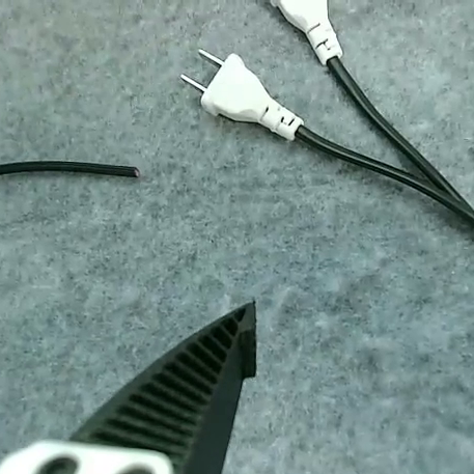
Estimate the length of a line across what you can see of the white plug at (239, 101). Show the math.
Physical size ~ 1.9 cm
Opposite edges: (225, 116), (260, 81)
Size in pixels = sqrt((260 - 225)**2 + (116 - 81)**2) = 49 px
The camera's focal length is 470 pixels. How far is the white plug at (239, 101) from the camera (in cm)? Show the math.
Distance = focal length * physical size / size in pixels = 470 * 1.9 / 49 = 18.2 cm
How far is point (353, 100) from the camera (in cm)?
18.4
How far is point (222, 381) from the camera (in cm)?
10.3
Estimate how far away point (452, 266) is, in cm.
16.7
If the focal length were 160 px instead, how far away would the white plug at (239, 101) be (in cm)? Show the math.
Distance = focal length * physical size / size in pixels = 160 * 1.9 / 49 = 6.2 cm
